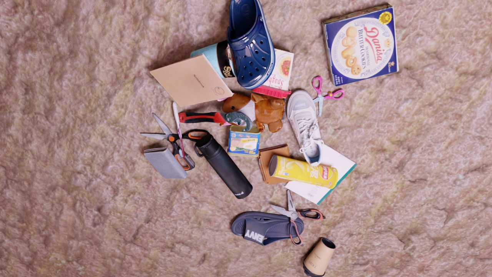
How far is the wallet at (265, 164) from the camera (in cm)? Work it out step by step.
Edges: (274, 146), (274, 184)
Physical span parallel to the image plane ≈ 12.5 cm
Span in the image = 184 - 146 = 38 px
Focal length ≈ 350 px
Distance from the camera = focal length · physical span / span in the image = 350 · 12.5 / 38 = 115.1 cm
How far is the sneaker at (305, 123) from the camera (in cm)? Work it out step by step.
Edges: (297, 90), (313, 166)
Physical span parallel to the image plane ≈ 23.4 cm
Span in the image = √((313 - 297)² + (166 - 90)²) = 78 px
Distance from the camera = focal length · physical span / span in the image = 350 · 23.4 / 78 = 105.0 cm
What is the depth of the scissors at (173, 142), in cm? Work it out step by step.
Edges: (152, 112), (193, 168)
Physical span parallel to the image plane ≈ 22.2 cm
Span in the image = √((193 - 152)² + (168 - 112)²) = 69 px
Distance from the camera = focal length · physical span / span in the image = 350 · 22.2 / 69 = 112.6 cm
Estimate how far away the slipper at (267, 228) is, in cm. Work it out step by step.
Edges: (231, 224), (301, 233)
Physical span parallel to the image plane ≈ 25.2 cm
Span in the image = √((301 - 231)² + (233 - 224)²) = 71 px
Distance from the camera = focal length · physical span / span in the image = 350 · 25.2 / 71 = 124.2 cm
